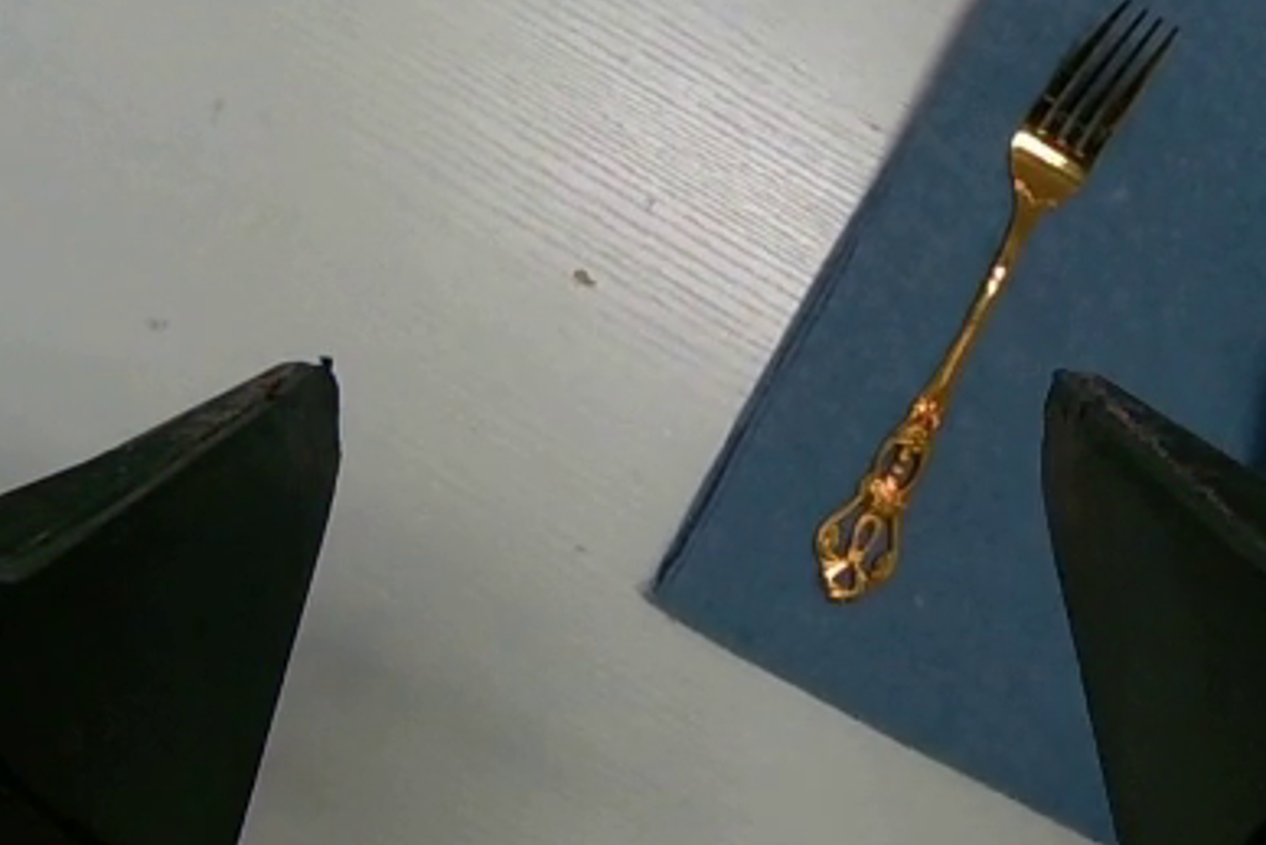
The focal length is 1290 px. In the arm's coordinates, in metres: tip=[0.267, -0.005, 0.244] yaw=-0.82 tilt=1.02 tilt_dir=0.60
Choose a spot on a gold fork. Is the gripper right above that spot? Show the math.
Gold fork: pixel (1104, 70)
Going straight down, the gripper lands at: (535, 398)
Offset right in the image ≈ 0.177 m
Offset up in the image ≈ 0.104 m
Image right, in the arm's axes = (cos(yaw), sin(yaw)) = (cos(-0.82), sin(-0.82)) = (0.682, -0.731)
Image up, in the arm's axes = (-sin(yaw), cos(yaw)) = (0.731, 0.682)
Move = offset right · image right + offset up · image up = 0.177 · (0.682, -0.731) + 0.104 · (0.731, 0.682) = (0.197, -0.058) m
New position = tip + move = (0.267, -0.005) + (0.197, -0.058) = (0.464, -0.063) m
Length of the move = √(0.197² + (-0.058)²) = 0.205 m
Lined up (within 0.02 m)? 0.205 ≥ 0.02, so no
